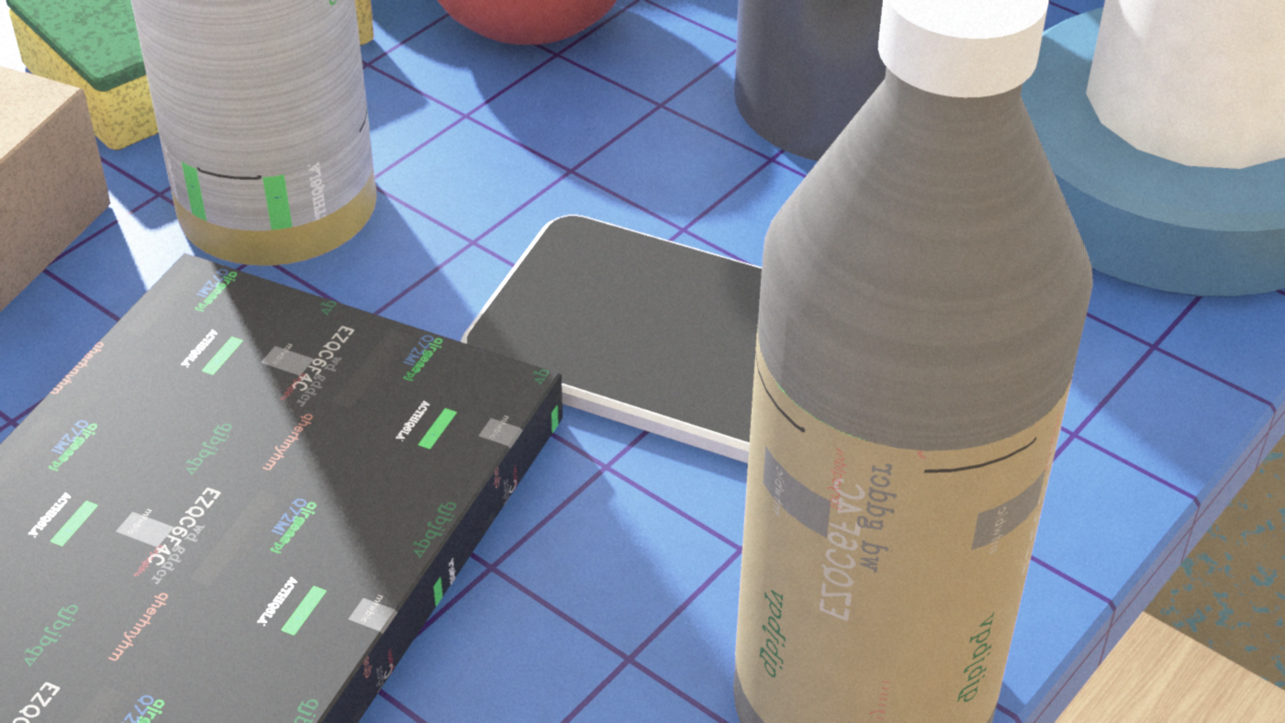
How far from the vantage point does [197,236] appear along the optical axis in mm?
624

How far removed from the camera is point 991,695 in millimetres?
468

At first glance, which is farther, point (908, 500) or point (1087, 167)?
point (1087, 167)

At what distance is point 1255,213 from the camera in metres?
0.590

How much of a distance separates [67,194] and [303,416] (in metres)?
0.137

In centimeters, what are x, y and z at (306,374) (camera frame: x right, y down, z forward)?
(-9.9, 0.4, 55.7)

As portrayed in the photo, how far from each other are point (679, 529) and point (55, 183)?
237 mm

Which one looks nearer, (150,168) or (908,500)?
(908,500)

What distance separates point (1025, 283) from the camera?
0.370 m

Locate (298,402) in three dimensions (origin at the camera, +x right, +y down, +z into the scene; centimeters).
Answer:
(-10.0, 1.2, 54.8)

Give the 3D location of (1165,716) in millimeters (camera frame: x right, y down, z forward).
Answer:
(440, 299, 1594)

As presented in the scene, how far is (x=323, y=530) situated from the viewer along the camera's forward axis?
1.683ft

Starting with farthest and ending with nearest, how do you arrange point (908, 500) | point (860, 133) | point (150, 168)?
point (150, 168) → point (908, 500) → point (860, 133)

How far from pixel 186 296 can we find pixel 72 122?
78mm

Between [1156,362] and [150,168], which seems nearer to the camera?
[1156,362]

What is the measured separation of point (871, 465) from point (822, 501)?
1.9 centimetres

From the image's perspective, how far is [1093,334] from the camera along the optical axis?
0.601 metres

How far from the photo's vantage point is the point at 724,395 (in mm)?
568

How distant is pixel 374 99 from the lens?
689 millimetres

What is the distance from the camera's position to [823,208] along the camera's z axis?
1.236ft

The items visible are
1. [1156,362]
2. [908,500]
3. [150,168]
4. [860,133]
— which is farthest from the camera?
[150,168]

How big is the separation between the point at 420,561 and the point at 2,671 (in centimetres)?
10.9

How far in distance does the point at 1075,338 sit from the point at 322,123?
290 mm
